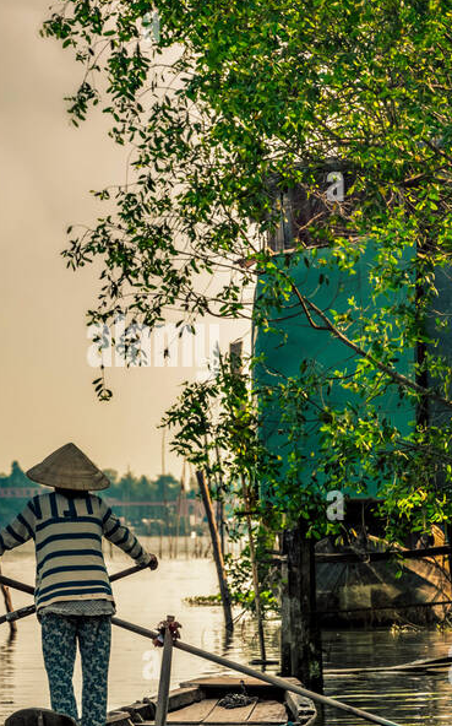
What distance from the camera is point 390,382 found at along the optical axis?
65.8ft

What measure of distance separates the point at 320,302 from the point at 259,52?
7.28m

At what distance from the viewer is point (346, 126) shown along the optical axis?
19156mm

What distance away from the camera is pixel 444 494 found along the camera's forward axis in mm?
20203

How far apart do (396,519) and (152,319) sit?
3.94 m

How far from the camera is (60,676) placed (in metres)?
14.3

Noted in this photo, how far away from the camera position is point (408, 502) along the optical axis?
19902 millimetres

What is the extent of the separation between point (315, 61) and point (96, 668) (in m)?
8.27

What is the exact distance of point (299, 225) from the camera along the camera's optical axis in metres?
29.1

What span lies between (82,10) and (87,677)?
9.57 m

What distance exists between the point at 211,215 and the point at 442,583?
23858 millimetres

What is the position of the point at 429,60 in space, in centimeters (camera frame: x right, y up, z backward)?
(221, 328, -1910)

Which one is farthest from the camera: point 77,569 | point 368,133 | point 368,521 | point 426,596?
point 426,596

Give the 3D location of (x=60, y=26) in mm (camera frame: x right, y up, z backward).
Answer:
(-2007, 4076, -21100)

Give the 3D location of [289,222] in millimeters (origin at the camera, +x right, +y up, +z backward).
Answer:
(913, 2015, -25101)

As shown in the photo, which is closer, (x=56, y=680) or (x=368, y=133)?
(x=56, y=680)

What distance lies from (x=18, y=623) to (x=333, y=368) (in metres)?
27.1

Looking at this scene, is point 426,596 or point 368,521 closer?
point 368,521

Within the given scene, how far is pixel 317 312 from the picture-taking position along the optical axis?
20961 millimetres

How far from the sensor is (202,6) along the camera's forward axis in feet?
66.7

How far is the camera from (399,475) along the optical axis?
66.6 feet

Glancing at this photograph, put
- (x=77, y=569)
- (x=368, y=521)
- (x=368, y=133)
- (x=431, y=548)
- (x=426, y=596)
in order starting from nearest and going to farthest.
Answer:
1. (x=77, y=569)
2. (x=368, y=133)
3. (x=431, y=548)
4. (x=368, y=521)
5. (x=426, y=596)

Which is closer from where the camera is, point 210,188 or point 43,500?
point 43,500
